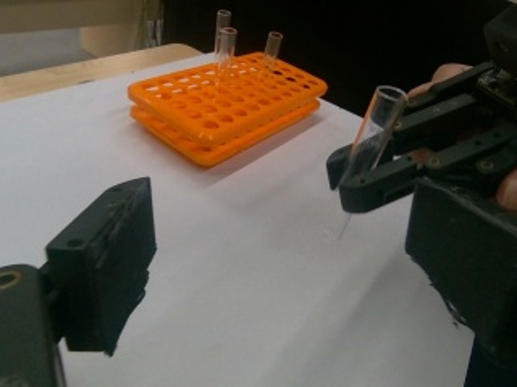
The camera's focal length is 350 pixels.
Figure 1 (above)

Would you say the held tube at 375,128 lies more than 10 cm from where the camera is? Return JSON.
{"value": true}
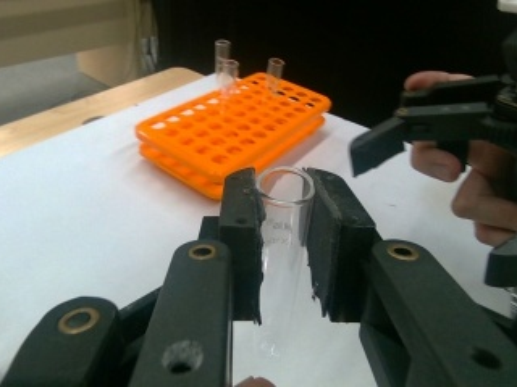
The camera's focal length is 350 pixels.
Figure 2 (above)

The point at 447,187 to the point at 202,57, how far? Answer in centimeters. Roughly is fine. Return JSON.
{"value_cm": 121}
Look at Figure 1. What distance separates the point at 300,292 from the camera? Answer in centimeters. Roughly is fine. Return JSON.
{"value_cm": 27}
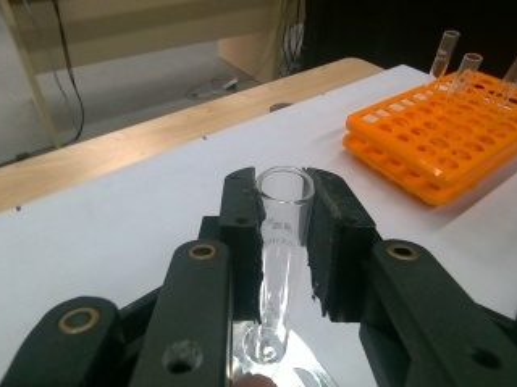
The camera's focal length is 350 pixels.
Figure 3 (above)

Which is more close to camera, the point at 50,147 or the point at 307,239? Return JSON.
{"value": "point at 307,239"}
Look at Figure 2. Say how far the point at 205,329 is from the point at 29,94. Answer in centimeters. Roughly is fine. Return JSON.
{"value_cm": 221}
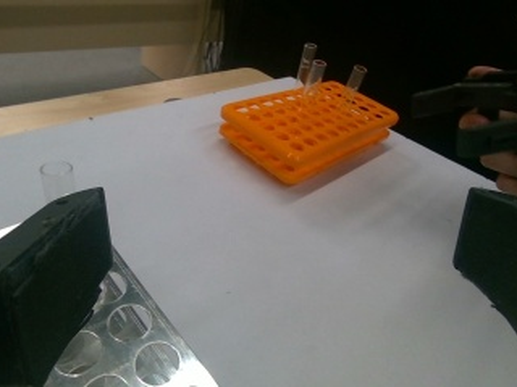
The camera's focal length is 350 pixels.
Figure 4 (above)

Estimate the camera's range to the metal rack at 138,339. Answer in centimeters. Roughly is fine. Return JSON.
{"value_cm": 15}
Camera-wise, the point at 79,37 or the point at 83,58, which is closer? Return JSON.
{"value": "point at 79,37"}
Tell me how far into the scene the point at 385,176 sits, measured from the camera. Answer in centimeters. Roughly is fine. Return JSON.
{"value_cm": 46}
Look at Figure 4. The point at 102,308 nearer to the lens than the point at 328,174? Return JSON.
{"value": true}
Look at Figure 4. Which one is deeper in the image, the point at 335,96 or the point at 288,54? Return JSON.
{"value": "point at 288,54"}
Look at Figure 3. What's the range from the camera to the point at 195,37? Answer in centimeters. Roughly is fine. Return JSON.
{"value_cm": 158}
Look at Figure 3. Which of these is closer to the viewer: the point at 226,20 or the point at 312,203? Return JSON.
{"value": "point at 312,203"}
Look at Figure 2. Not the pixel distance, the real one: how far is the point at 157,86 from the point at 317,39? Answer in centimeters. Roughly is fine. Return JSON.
{"value_cm": 68}
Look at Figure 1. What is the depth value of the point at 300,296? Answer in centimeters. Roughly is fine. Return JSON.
{"value_cm": 27}
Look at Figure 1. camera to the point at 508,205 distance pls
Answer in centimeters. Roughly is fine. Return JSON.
{"value_cm": 17}
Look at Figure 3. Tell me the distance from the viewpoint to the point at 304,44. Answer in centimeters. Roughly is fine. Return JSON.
{"value_cm": 147}
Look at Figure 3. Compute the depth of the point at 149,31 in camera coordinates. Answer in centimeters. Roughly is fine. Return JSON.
{"value_cm": 144}
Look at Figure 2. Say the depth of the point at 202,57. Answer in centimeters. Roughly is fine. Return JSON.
{"value_cm": 141}
